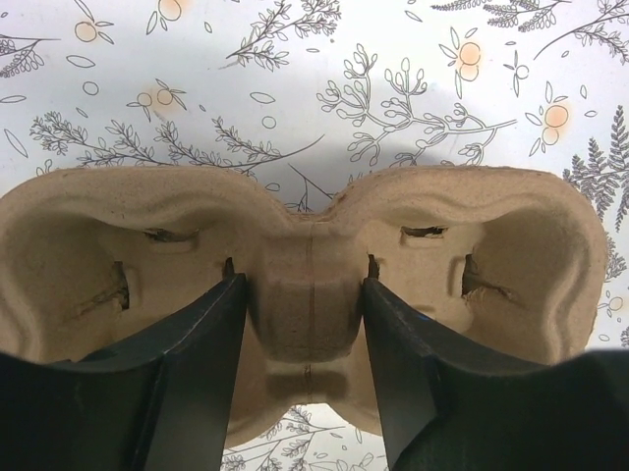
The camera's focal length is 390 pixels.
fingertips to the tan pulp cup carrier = 86 mm
